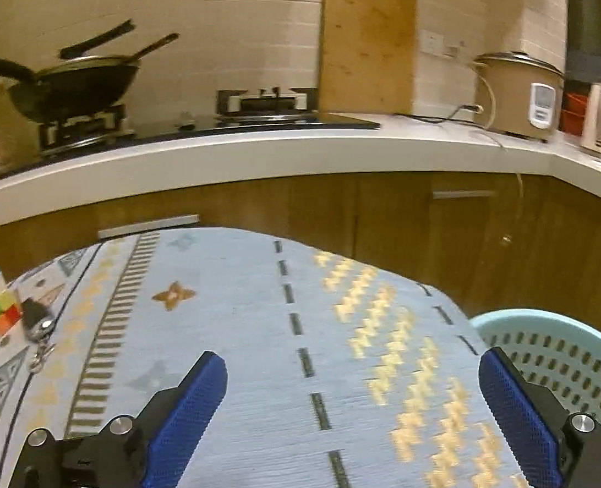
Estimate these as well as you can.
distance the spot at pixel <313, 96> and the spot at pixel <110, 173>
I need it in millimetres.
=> 491
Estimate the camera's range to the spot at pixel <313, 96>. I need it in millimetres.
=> 708
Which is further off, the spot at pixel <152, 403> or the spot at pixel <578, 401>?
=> spot at pixel <578, 401>
